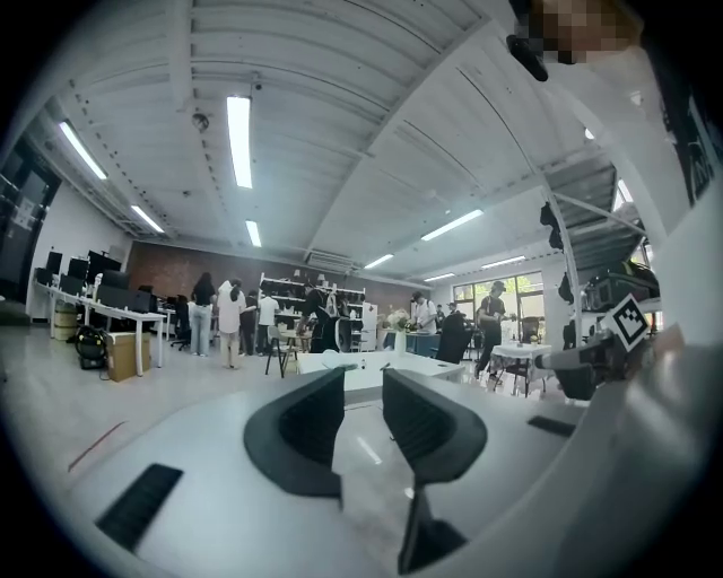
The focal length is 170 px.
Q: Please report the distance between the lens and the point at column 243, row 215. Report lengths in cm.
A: In camera coordinates, the point at column 243, row 215 has a depth of 288.3 cm.
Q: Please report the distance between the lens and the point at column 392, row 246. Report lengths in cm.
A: In camera coordinates, the point at column 392, row 246 has a depth of 425.6 cm.
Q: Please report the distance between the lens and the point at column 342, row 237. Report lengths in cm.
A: In camera coordinates, the point at column 342, row 237 has a depth of 390.9 cm.
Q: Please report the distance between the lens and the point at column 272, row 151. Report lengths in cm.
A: In camera coordinates, the point at column 272, row 151 has a depth of 160.8 cm.
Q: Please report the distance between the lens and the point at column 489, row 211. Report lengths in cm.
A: In camera coordinates, the point at column 489, row 211 has a depth of 250.4 cm.
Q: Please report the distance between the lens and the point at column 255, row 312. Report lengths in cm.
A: In camera coordinates, the point at column 255, row 312 has a depth of 363.8 cm.
